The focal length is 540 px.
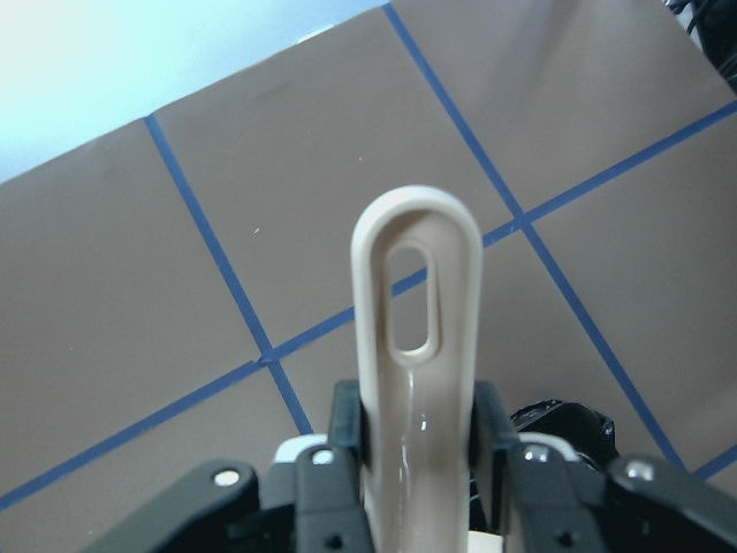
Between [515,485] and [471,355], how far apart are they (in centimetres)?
4.3

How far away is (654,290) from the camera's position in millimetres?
442

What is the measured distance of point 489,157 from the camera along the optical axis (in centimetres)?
46.7

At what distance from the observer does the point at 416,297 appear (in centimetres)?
43.7

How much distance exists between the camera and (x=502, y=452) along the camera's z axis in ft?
0.382

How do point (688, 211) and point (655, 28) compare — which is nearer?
point (688, 211)

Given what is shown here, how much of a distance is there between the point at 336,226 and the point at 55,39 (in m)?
0.315

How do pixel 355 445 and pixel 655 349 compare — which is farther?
pixel 655 349

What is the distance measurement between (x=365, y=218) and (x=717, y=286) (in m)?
0.425

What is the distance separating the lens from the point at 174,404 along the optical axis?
41.5 centimetres

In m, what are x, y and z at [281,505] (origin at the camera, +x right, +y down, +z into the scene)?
(-0.018, 0.043, 0.101)

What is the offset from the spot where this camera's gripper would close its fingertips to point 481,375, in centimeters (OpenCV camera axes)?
(7.1, 4.0, 26.6)

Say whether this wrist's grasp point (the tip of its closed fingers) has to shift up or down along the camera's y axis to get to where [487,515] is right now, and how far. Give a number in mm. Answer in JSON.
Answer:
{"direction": "down", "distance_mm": 18}

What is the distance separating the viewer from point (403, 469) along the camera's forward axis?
6.06 inches

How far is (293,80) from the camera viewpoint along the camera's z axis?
1.577 feet

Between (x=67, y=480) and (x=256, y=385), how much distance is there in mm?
155

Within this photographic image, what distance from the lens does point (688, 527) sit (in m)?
0.090

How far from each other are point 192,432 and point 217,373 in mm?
47

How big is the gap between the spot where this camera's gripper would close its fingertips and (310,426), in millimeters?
273

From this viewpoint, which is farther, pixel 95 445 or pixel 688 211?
pixel 688 211

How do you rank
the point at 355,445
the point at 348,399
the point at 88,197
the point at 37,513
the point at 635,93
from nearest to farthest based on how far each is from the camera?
the point at 355,445 < the point at 348,399 < the point at 37,513 < the point at 88,197 < the point at 635,93

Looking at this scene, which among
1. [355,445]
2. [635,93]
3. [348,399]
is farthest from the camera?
[635,93]

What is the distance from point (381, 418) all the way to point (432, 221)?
5.6 cm

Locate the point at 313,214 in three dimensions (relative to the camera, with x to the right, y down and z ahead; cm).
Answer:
(-5.3, -5.1, 45.3)

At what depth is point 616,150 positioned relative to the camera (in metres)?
0.470

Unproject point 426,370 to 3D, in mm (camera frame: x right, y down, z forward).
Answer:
(13, 26, 144)

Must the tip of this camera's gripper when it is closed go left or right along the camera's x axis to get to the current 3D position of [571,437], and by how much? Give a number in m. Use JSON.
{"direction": "right", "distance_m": 0.127}
